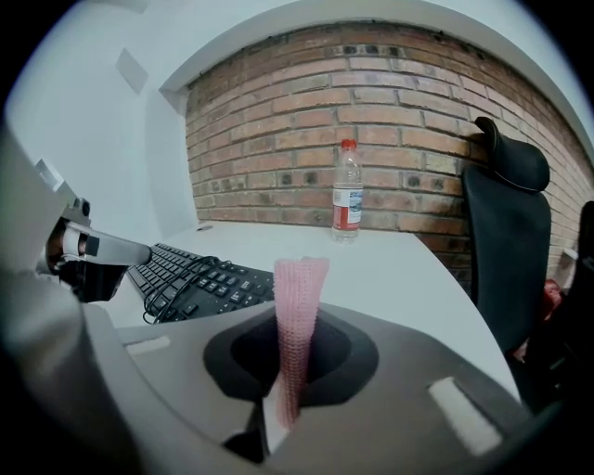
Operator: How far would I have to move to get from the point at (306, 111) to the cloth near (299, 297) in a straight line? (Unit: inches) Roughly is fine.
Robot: 18 in
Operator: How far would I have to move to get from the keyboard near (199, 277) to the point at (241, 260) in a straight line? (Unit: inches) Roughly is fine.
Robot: 4 in
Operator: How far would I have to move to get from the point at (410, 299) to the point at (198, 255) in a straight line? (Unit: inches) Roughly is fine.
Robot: 14 in
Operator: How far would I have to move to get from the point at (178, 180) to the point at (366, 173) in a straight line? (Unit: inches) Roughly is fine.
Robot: 30 in
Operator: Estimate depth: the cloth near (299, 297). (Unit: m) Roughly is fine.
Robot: 0.07 m
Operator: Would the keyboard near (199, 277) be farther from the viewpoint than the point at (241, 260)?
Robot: no
